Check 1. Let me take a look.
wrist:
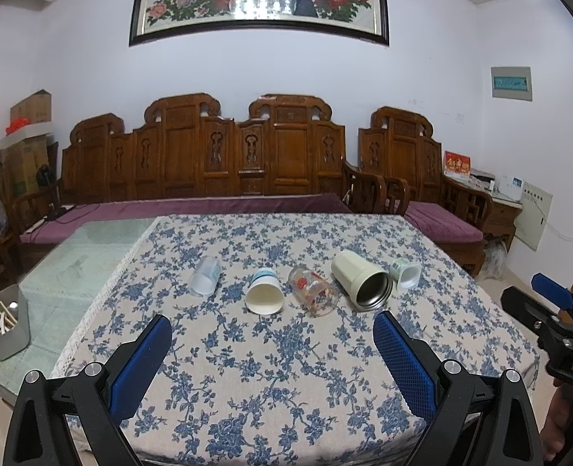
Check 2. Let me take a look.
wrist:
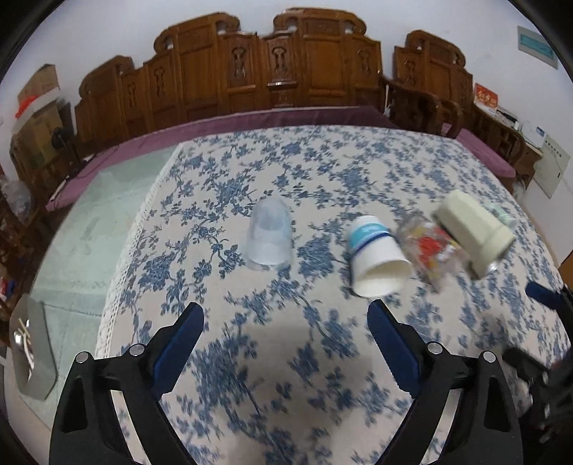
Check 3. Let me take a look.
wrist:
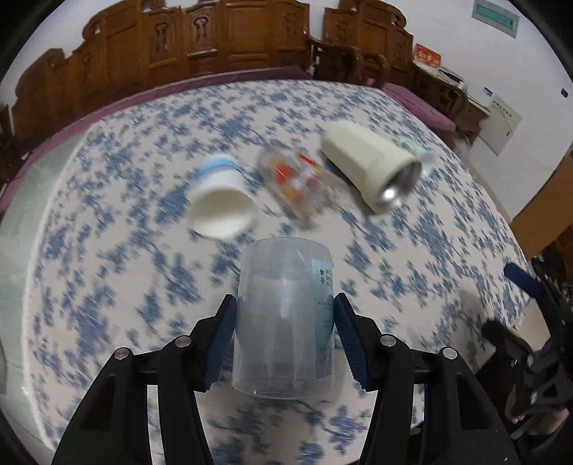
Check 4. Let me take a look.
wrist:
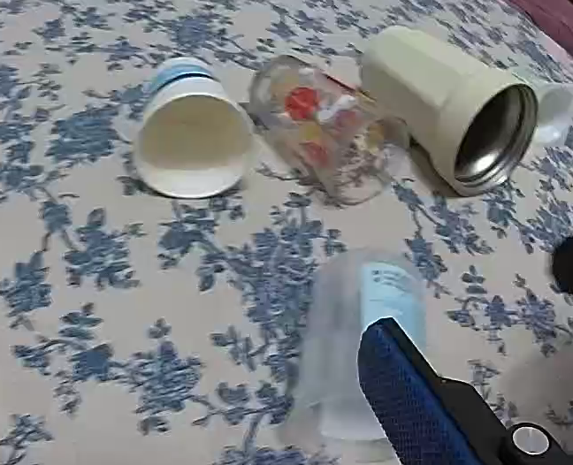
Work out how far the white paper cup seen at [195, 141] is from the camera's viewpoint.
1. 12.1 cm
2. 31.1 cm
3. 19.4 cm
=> 2
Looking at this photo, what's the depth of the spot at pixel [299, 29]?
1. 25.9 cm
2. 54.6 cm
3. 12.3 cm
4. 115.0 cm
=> 2
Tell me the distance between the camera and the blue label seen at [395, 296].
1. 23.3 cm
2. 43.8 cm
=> 1
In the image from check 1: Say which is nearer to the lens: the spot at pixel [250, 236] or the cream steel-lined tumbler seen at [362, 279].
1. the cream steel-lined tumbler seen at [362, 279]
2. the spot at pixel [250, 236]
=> 1
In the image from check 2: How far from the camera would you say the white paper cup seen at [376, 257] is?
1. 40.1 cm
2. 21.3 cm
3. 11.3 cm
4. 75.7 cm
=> 2
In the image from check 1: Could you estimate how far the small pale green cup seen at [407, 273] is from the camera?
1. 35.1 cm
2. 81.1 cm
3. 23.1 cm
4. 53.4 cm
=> 4
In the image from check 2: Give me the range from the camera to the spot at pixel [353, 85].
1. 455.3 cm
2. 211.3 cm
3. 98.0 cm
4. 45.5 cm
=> 3
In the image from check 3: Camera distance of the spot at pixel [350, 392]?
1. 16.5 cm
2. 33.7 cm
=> 1
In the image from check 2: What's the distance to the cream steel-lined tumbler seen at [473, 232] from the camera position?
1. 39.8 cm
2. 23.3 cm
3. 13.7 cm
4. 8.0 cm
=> 2
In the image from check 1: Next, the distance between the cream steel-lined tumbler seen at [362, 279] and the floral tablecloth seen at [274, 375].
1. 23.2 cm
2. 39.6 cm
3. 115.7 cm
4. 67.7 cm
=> 1
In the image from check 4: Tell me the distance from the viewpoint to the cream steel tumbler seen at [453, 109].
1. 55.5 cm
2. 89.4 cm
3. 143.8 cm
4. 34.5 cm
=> 4
